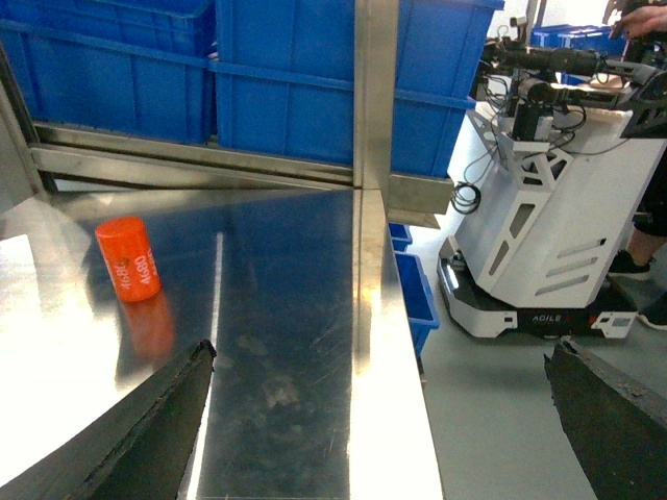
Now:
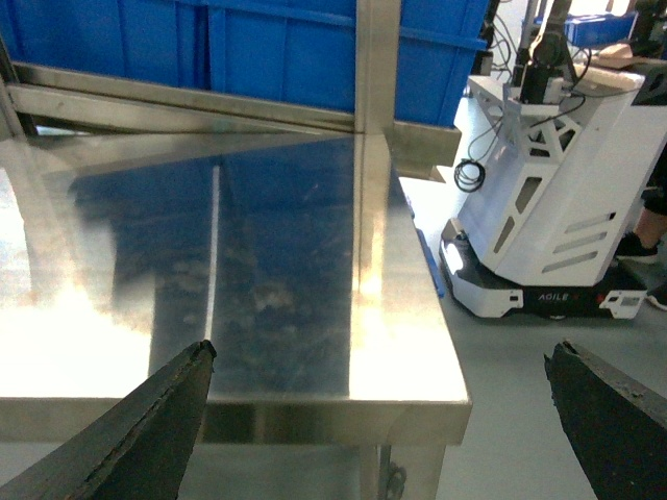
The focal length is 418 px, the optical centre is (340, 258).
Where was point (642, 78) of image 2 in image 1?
[630, 113]
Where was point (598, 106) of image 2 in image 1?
[588, 139]
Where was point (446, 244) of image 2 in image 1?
[443, 263]
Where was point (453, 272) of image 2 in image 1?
[450, 291]
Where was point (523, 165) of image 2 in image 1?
[517, 192]
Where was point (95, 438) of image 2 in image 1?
on the gripper
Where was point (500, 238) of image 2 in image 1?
[495, 261]
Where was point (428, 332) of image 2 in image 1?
[414, 431]
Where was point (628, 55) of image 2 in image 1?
[618, 85]
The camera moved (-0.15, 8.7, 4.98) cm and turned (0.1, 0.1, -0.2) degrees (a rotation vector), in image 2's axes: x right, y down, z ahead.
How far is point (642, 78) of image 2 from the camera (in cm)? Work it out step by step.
Match in image 1: (630, 113)
Lens distortion: small
Without the rotation = (630, 113) rotated by (-0.1, -0.1, 0.2) degrees = (629, 115)
Parallax in y = 115 − 78 = 37 px
Pixels from centre = 115 − 258 = -143 px
Depth = (focal length × move down − pixels from centre × move ahead) / parallax = (418 × 8.7 − (-143) × 4.98) / 37 = (3636.6 − (-712.14)) / 37 = 4348.74 / 37 = 117.5 cm
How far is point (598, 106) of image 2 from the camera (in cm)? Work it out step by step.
Match in image 1: (588, 139)
Lens distortion: small
Without the rotation = (588, 139) rotated by (-0.1, -0.1, 0.2) degrees = (587, 141)
Parallax in y = 141 − 106 = 35 px
Pixels from centre = 141 − 258 = -117 px
Depth = (focal length × move down − pixels from centre × move ahead) / parallax = (418 × 8.7 − (-117) × 4.98) / 35 = (3636.6 − (-582.66)) / 35 = 4219.26 / 35 = 120.6 cm
